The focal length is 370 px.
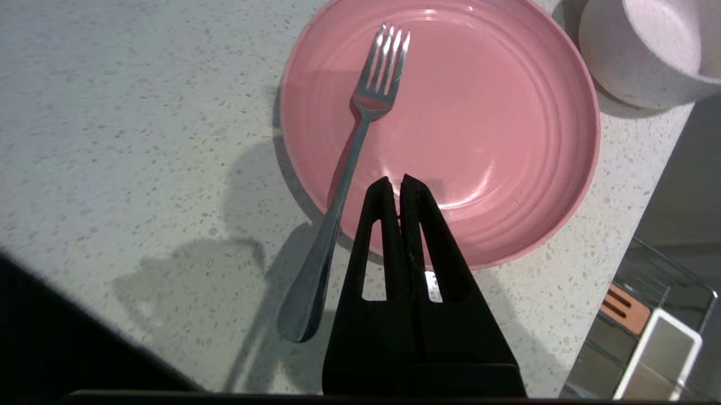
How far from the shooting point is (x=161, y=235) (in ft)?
0.679

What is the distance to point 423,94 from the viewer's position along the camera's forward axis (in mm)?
228

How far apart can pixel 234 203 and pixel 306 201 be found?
4.2cm

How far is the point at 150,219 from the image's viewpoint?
208mm

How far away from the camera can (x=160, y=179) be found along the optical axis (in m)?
0.212

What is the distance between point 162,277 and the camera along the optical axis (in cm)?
20.3

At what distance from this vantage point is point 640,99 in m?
0.237

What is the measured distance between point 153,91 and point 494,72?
214mm

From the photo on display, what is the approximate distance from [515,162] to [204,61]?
20.4 centimetres

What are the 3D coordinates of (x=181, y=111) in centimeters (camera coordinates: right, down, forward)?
(-10.8, -5.9, 22.0)

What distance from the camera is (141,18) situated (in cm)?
22.7

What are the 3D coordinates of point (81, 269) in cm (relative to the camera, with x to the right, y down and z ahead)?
(-15.3, 3.4, 19.9)

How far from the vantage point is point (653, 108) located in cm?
24.6

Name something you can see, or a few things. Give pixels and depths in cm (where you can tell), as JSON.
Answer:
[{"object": "pink plate", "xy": [484, 112], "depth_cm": 22.8}, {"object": "off-white speckled bowl", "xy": [648, 50]}, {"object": "silver fork", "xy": [352, 162], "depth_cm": 20.0}]

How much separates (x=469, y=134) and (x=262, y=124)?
5.06 inches
